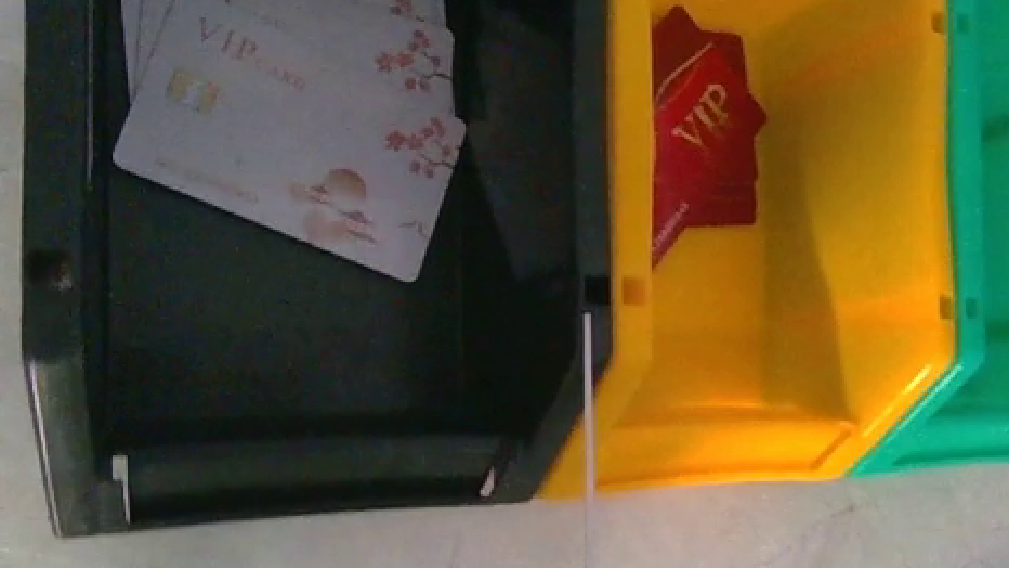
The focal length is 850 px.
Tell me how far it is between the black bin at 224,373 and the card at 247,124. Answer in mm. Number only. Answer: 69
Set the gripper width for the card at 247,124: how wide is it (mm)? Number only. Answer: 52
